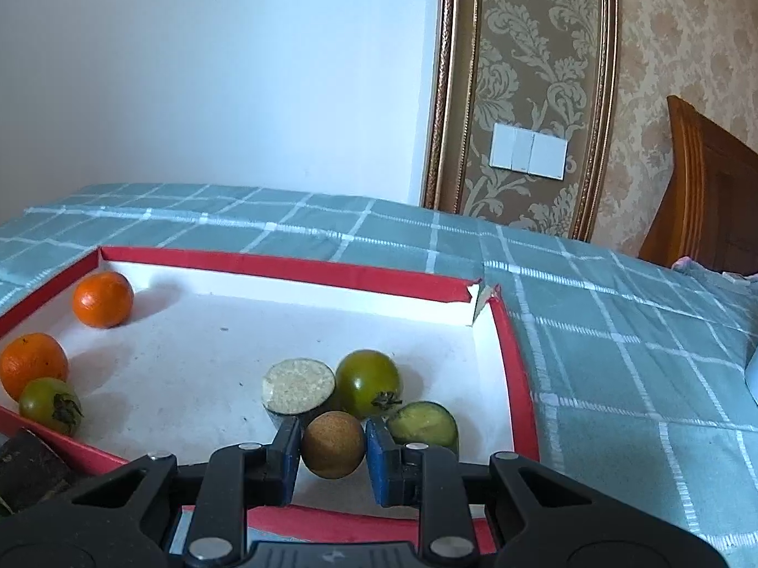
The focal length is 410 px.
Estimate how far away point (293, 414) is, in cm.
16.9
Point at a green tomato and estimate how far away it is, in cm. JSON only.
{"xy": [47, 400], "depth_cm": 15.8}
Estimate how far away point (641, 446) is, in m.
0.19
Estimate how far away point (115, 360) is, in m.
0.23
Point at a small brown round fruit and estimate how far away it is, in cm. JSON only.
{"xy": [334, 445], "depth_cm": 12.4}
